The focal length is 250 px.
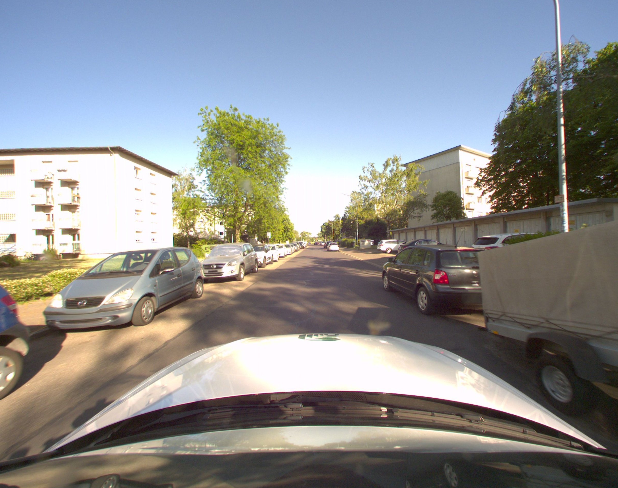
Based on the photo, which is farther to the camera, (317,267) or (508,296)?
(317,267)

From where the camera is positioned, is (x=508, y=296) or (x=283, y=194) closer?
(x=508, y=296)

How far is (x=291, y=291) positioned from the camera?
7732 mm

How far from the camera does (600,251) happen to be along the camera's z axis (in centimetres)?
199

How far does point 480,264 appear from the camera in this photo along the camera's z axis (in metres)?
3.55

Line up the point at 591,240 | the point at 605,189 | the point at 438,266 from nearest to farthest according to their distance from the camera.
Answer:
the point at 591,240
the point at 438,266
the point at 605,189

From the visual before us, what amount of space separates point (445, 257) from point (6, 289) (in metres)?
6.66

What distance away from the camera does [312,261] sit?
64.7 ft

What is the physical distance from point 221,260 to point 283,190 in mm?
30395

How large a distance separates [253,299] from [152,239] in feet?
117

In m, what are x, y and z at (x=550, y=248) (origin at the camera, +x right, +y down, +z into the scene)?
(2.42, 0.05, 2.44)

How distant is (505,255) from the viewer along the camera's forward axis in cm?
307

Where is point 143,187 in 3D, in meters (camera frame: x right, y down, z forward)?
(-22.22, -7.46, 33.82)

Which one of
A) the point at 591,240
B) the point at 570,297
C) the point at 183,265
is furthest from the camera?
the point at 183,265

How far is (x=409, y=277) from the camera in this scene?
5826mm

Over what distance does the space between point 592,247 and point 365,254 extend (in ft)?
85.6

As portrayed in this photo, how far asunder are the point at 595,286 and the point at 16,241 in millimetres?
48851

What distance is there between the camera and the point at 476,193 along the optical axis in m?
42.4

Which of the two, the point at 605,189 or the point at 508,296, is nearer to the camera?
the point at 508,296

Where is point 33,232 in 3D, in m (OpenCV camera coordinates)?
(-32.10, -1.29, 29.87)

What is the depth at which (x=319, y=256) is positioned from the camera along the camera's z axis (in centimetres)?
2584

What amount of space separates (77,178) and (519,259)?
4093 centimetres

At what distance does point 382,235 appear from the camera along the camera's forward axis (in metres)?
60.1
